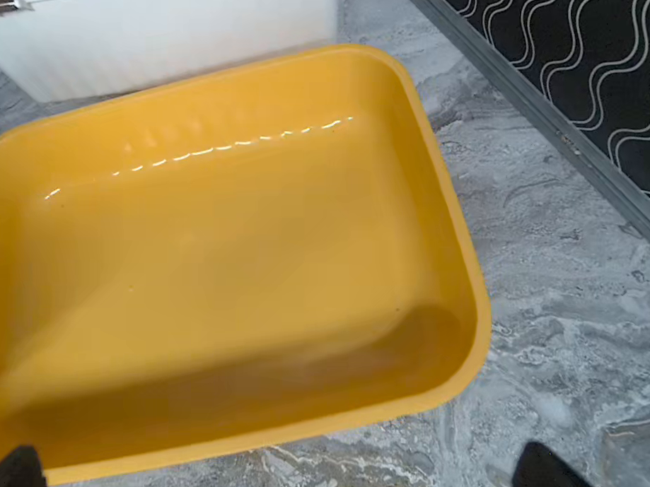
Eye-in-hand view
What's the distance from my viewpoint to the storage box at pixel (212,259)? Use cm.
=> approximately 39 centimeters
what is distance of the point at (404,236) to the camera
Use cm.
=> approximately 39 centimeters
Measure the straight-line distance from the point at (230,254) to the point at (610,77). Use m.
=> approximately 0.33 meters
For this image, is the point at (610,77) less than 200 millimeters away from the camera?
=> no
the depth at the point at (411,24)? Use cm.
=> approximately 47 centimeters
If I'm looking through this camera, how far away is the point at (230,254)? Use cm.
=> approximately 39 centimeters
